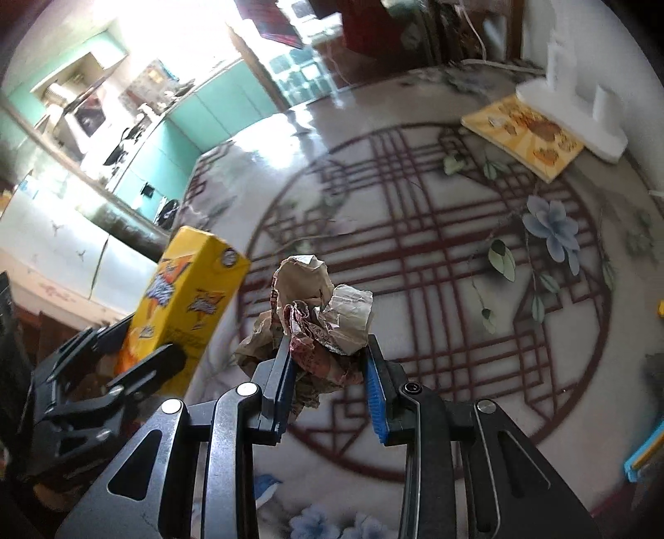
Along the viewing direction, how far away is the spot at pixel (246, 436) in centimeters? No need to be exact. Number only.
6
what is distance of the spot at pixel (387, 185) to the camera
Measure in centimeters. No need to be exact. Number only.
29
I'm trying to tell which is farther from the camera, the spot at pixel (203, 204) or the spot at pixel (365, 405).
spot at pixel (203, 204)
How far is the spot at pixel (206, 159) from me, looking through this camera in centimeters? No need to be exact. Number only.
54
